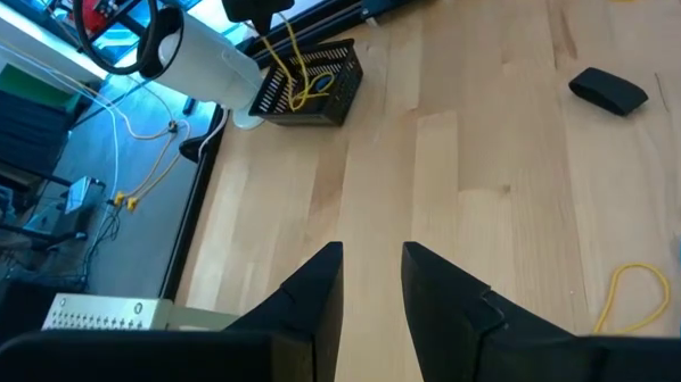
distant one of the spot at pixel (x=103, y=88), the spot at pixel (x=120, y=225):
spot at pixel (x=103, y=88)
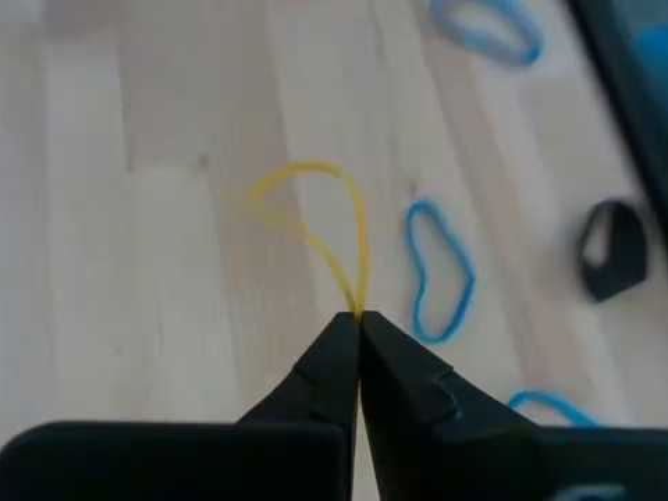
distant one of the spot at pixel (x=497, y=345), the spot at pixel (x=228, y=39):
spot at pixel (x=228, y=39)
